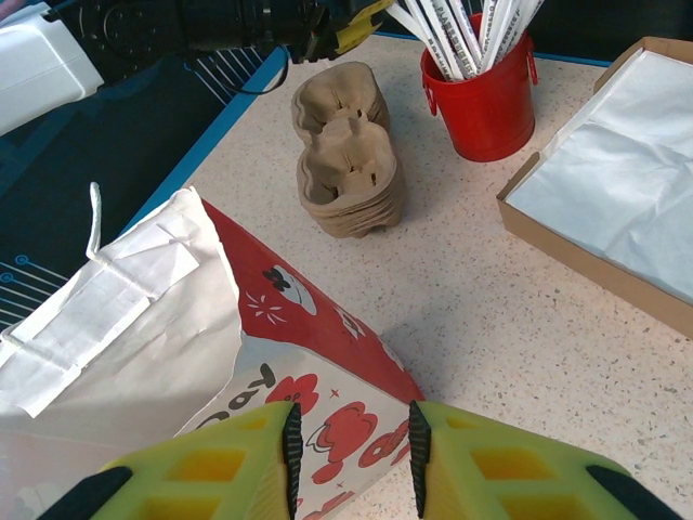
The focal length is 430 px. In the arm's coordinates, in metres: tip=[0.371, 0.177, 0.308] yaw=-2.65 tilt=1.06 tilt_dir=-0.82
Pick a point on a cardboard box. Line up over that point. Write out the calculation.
Cardboard box: pixel (669, 309)
Spot straight below the gripper: (514, 489)
Offset right in the image ≈ 0.133 m
Offset up in the image ≈ 0.110 m
Image right, in the arm's axes = (cos(yaw), sin(yaw)) = (cos(-2.65), sin(-2.65)) = (-0.882, -0.472)
Image up, in the arm's axes = (-sin(yaw), cos(yaw)) = (0.472, -0.882)
Move = offset right × image right + offset up × image up = 0.133 × (-0.882, -0.472) + 0.110 × (0.472, -0.882) = (-0.065, -0.160) m
Target = tip + move = (0.371, 0.177) + (-0.065, -0.160) = (0.306, 0.017) m
Length of the move = √((-0.065)² + (-0.160)²) = 0.173 m
Lined up before the move (within 0.02 m)? 0.173 ≥ 0.02, so no
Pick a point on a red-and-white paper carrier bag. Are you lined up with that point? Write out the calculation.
Red-and-white paper carrier bag: pixel (186, 327)
Spot straight below the gripper: (514, 489)
Offset right in the image ≈ -0.188 m
Offset up in the image ≈ 0.102 m
Image right, in the arm's axes = (cos(yaw), sin(yaw)) = (cos(-2.65), sin(-2.65)) = (-0.882, -0.472)
Image up, in the arm's axes = (-sin(yaw), cos(yaw)) = (0.472, -0.882)
Move = offset right × image right + offset up × image up = -0.188 × (-0.882, -0.472) + 0.102 × (0.472, -0.882) = (0.214, -0.001) m
Target = tip + move = (0.371, 0.177) + (0.214, -0.001) = (0.585, 0.176) m
Length of the move = √(0.214² + (-0.001)²) = 0.214 m
Lined up (within 0.02 m)? 0.214 ≥ 0.02, so no
